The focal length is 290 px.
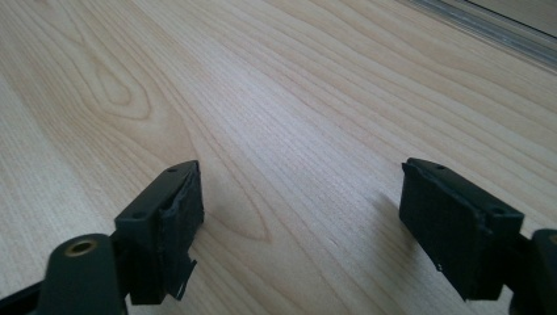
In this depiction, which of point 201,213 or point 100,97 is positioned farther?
point 100,97

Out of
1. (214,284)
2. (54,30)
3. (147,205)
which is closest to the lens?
(147,205)

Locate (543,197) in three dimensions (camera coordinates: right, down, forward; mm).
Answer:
(100, 15, 106)

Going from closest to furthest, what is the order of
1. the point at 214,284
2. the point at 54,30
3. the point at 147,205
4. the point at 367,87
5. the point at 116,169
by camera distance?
the point at 147,205 < the point at 214,284 < the point at 116,169 < the point at 367,87 < the point at 54,30

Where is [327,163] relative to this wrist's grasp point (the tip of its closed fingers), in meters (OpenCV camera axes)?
(0.011, -0.004, 0.002)

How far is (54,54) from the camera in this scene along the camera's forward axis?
148 mm

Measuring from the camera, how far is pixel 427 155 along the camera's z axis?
117mm

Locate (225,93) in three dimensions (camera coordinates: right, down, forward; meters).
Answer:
(-0.025, -0.030, 0.134)

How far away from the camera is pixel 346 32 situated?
0.510 feet

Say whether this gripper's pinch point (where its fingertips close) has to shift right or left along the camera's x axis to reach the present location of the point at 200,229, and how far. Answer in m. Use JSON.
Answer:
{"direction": "left", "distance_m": 0.037}

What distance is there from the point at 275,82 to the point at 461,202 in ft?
0.32

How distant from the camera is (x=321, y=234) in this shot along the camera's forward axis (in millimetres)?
101

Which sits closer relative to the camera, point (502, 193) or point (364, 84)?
point (502, 193)

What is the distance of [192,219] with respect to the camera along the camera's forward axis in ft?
0.26

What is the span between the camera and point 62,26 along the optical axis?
0.522 feet

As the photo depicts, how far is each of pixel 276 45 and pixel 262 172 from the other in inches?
2.97

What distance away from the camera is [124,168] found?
0.374ft

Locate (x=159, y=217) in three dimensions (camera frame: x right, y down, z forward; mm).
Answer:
(-26, 13, 63)

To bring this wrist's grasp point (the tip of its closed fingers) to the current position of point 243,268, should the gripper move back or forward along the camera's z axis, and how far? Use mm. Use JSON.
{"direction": "back", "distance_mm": 17}

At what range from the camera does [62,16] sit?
6.46 inches

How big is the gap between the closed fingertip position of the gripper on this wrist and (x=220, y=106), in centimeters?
4.9

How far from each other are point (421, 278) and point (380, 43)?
116 millimetres

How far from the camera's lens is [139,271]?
0.06 meters

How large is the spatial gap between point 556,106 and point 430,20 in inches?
2.94

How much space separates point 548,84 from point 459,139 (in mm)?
61

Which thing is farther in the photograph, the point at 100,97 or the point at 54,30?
the point at 54,30

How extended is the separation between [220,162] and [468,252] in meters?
0.09
